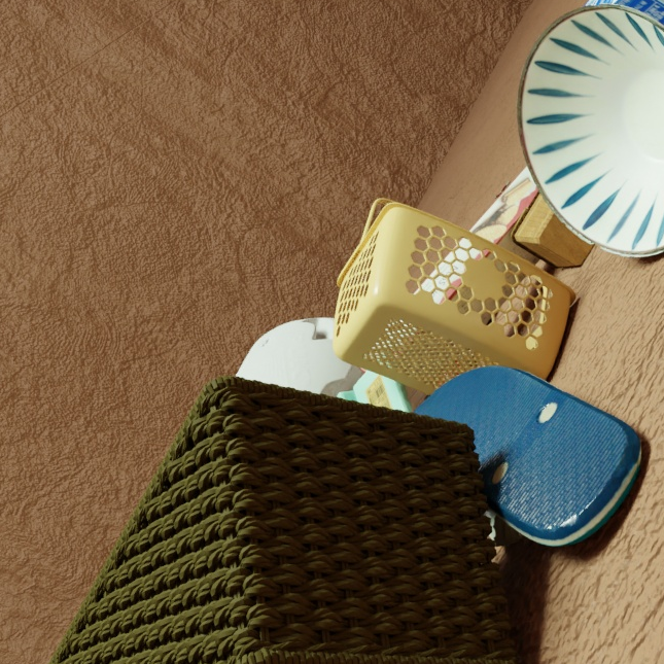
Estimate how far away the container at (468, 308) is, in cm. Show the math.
Endpoints: (342, 270), (558, 357)
Actual size: about 20.1 cm
Size in pixels = sqrt((558 - 342)^2 + (357 - 270)^2) = 233 px
Focal length: about 940 px
Distance from the camera = focal length * actual size / size in pixels = 940 * 20.1 / 233 = 81.1 cm
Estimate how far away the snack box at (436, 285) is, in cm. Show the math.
Endpoints: (344, 266), (558, 357)
Actual size: about 22.8 cm
Size in pixels = sqrt((558 - 344)^2 + (357 - 266)^2) = 233 px
Distance from the camera = focal length * actual size / size in pixels = 940 * 22.8 / 233 = 92.0 cm
